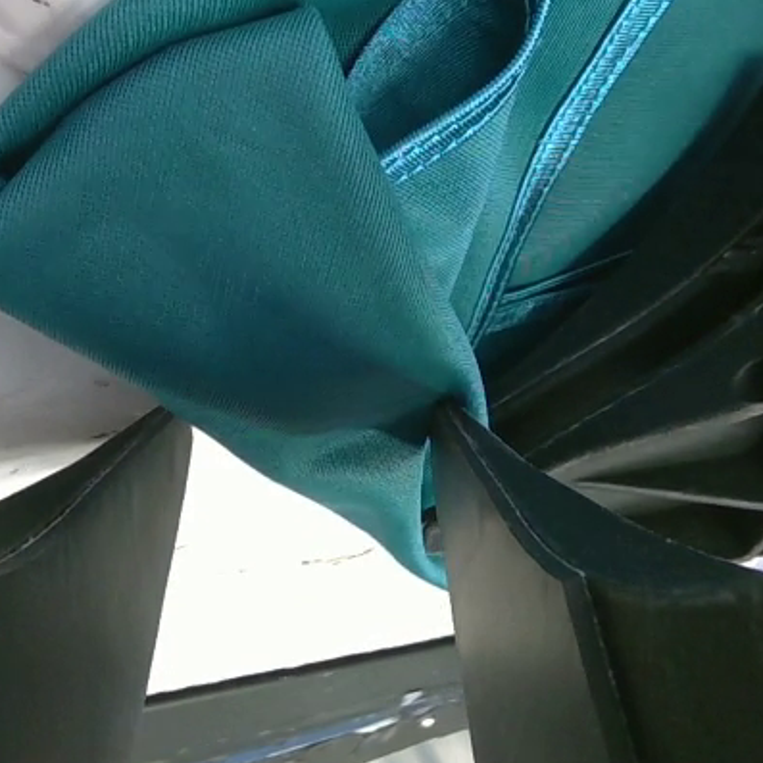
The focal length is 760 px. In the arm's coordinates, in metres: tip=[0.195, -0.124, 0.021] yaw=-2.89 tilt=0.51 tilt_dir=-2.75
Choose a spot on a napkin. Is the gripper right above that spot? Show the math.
Napkin: pixel (218, 220)
Where the gripper would land: (305, 419)
Error right in the image ≈ -0.011 m
Error up in the image ≈ 0.053 m
Image right, in the arm's axes = (cos(yaw), sin(yaw)) = (cos(-2.89), sin(-2.89)) = (-0.969, -0.249)
Image up, in the arm's axes = (-sin(yaw), cos(yaw)) = (0.249, -0.969)
Move = error right × image right + error up × image up = -0.011 × (-0.969, -0.249) + 0.053 × (0.249, -0.969) = (0.024, -0.049) m
Target = tip + move = (0.195, -0.124) + (0.024, -0.049) = (0.219, -0.173) m
Length of the move = √(0.024² + (-0.049)²) = 0.055 m
Lined up (within 0.02 m)? 0.055 ≥ 0.02, so no
